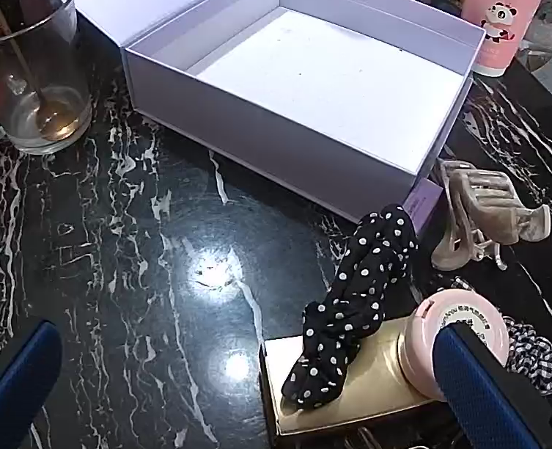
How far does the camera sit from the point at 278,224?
28.7cm

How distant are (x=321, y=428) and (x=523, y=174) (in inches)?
10.50

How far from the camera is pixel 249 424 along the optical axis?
0.698 feet

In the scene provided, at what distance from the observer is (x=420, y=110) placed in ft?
1.182

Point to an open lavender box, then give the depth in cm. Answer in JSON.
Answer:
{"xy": [297, 62], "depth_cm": 38.9}

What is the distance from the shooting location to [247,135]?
0.290m

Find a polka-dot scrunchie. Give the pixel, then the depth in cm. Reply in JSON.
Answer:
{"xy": [355, 297], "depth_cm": 18.0}

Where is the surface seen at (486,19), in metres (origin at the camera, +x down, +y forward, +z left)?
(-0.186, 0.357, -0.201)

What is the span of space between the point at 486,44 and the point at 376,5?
11.5 centimetres

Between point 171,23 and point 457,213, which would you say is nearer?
point 457,213

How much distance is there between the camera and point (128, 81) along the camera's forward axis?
32.0cm

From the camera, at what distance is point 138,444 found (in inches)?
7.89

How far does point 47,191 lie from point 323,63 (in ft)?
0.857

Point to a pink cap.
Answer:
[428, 331]

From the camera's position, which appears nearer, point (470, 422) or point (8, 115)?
point (470, 422)

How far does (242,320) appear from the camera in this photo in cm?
24.6

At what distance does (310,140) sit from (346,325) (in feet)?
0.417

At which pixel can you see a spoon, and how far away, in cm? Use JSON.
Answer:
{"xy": [51, 120], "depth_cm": 28.9}

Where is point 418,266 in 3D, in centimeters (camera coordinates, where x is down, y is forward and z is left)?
(2.7, 27.3, -9.0)

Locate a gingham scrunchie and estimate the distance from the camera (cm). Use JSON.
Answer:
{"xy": [539, 356], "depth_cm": 21.1}

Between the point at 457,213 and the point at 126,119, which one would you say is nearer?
the point at 457,213

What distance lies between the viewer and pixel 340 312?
0.175 m

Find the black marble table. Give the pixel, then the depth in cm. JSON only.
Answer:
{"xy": [135, 282], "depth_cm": 25.5}
